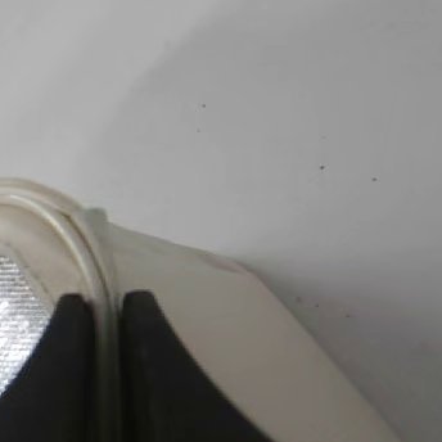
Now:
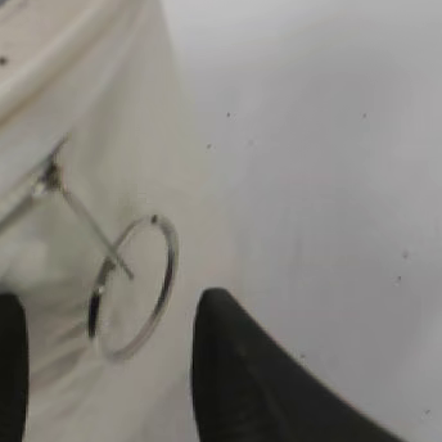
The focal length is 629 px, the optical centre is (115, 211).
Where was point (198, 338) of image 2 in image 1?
on the gripper
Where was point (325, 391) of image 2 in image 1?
on the gripper
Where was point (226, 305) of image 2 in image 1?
on the gripper
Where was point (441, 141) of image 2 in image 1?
out of view
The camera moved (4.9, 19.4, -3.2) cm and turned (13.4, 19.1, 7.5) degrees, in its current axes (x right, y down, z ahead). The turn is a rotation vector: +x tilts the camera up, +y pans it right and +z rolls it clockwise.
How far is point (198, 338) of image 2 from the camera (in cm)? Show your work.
Match in image 1: it moves with the camera, so can't triangulate
Estimated depth ~ 11.2 cm
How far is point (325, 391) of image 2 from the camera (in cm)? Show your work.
Match in image 1: it moves with the camera, so can't triangulate
Estimated depth ~ 8.4 cm
